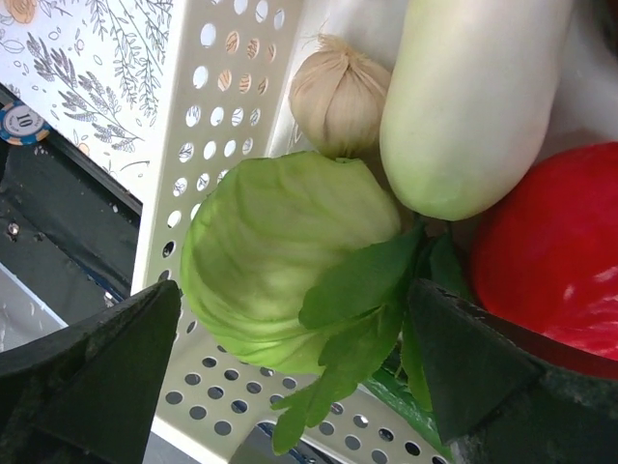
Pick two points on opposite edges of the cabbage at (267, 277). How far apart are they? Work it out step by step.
True span ≈ 8.5 cm
Edges: (227, 350), (332, 161)
Span in pixels = √((332 − 227)² + (350 − 161)²) = 216 px
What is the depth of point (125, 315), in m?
0.105
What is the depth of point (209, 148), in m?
0.181
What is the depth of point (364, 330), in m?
0.151
